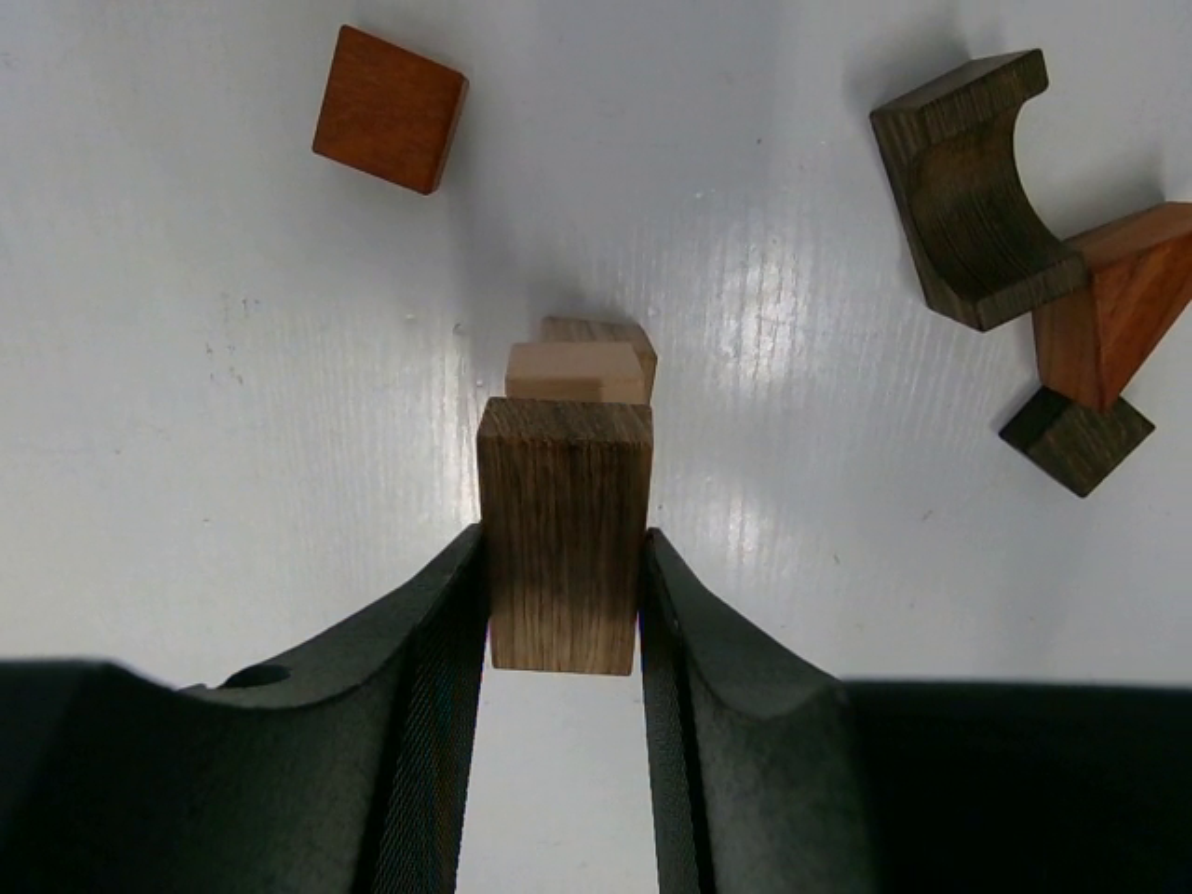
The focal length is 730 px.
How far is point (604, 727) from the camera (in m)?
0.27
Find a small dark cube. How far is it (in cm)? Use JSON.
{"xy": [1075, 438], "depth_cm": 21.7}
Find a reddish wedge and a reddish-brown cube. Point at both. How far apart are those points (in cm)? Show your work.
Reddish wedge: pixel (1118, 298), depth ≈ 18.5 cm
Reddish-brown cube: pixel (386, 110), depth ≈ 17.2 cm
Difference across the image ≈ 18.9 cm
Depth difference = 18.5 - 17.2 = 1.3 cm
Straight-line distance = sqrt(difference across the image^2 + depth difference^2) = sqrt(18.9^2 + 1.3^2) = 18.9 cm
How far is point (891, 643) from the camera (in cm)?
26.3
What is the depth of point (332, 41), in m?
0.18
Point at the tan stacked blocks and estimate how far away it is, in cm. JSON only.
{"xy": [582, 367], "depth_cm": 16.0}
